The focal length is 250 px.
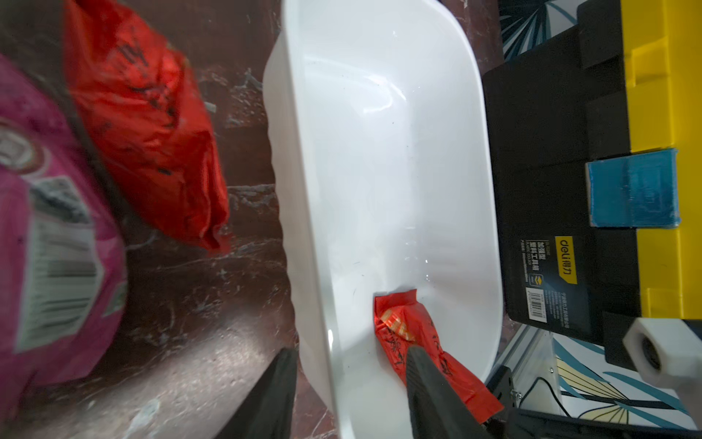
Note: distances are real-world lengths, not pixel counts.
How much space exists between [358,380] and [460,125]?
0.203m

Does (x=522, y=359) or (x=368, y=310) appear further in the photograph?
(x=522, y=359)

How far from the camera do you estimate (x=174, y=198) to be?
98 millimetres

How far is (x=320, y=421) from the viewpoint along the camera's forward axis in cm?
16.7

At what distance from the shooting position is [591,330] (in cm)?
28.3

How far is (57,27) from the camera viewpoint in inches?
3.96

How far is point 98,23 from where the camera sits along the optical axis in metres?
0.070

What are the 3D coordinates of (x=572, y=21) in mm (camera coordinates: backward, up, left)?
(-371, 280, -337)

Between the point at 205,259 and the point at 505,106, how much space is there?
365 mm

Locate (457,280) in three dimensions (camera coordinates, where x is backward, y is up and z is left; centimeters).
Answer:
(-22.2, -5.2, -9.7)

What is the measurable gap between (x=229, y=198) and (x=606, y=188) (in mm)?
343

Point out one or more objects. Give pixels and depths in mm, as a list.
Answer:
- red tea bag (399, 323): 195 mm

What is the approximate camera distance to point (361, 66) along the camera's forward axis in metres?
0.191

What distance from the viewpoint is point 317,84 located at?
0.571 ft

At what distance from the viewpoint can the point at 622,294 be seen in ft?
0.835

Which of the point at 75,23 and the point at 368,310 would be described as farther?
the point at 368,310

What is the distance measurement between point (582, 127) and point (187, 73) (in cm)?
34.6

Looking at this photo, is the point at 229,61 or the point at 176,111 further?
the point at 229,61
